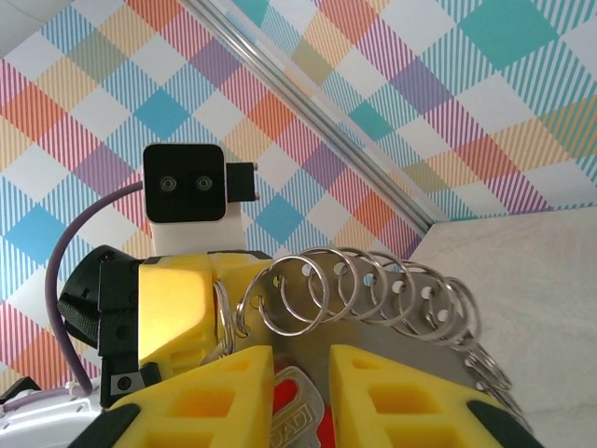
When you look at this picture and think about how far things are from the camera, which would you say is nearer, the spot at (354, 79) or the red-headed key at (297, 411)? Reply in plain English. Of the spot at (354, 79) and the red-headed key at (297, 411), nearest the camera position is the red-headed key at (297, 411).
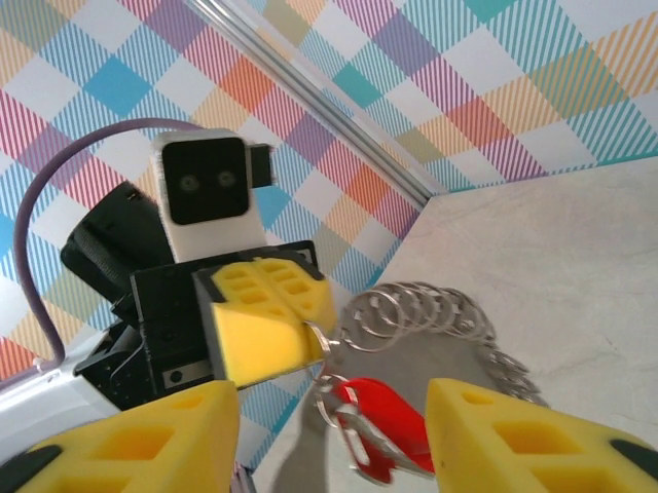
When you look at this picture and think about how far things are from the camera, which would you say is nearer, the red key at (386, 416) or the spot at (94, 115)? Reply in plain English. Of the red key at (386, 416) and the spot at (94, 115), nearest the camera position is the red key at (386, 416).
